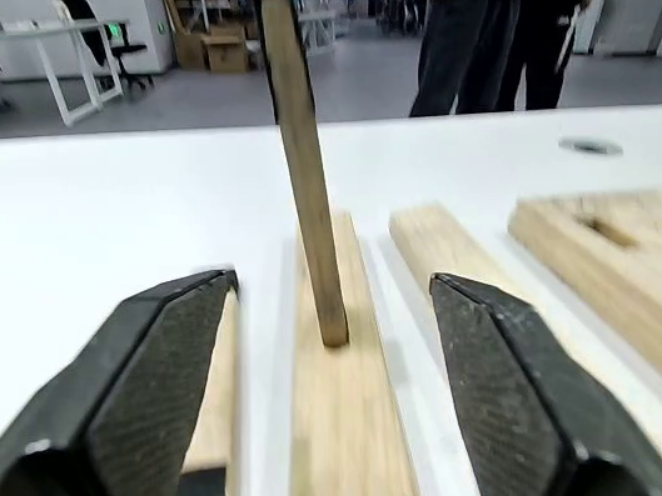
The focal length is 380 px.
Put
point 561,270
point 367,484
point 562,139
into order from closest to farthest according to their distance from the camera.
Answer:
point 367,484 → point 561,270 → point 562,139

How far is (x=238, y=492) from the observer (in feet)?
0.400

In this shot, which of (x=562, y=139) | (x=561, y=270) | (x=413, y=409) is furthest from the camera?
(x=562, y=139)

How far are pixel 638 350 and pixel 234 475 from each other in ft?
0.573

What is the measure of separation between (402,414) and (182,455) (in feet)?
0.321

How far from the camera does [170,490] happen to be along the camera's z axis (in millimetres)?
66

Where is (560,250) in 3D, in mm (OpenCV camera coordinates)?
(127, 1, 208)

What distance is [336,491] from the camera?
0.101 metres

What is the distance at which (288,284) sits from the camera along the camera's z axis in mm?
219

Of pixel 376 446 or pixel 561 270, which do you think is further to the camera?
pixel 561 270

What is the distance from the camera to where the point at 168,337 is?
68 millimetres

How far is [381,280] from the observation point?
0.218 meters

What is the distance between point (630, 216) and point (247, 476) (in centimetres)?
24.3

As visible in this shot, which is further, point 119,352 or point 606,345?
point 606,345

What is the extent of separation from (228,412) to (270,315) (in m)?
0.067

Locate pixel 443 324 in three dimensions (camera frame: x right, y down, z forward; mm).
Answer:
(24, 16, 80)

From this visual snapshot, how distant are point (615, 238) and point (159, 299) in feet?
0.769

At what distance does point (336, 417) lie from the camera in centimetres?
11.8

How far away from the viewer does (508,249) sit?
0.242 meters

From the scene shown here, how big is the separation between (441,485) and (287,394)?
2.64 inches

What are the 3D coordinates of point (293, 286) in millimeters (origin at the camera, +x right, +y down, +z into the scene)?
(-22, 22, 217)

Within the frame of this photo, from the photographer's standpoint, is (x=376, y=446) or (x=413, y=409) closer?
(x=376, y=446)

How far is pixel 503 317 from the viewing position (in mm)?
64
